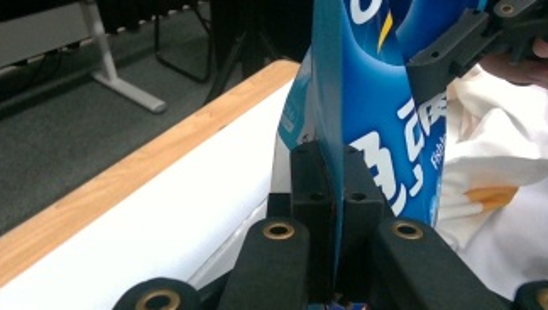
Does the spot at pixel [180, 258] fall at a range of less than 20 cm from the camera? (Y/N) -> N
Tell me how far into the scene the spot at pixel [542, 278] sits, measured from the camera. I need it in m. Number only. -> 0.344
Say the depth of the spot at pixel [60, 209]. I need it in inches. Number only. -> 17.1
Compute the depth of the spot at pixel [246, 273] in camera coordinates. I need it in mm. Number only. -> 61
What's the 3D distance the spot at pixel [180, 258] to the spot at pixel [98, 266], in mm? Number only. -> 76
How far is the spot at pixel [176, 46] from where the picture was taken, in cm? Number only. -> 215.8
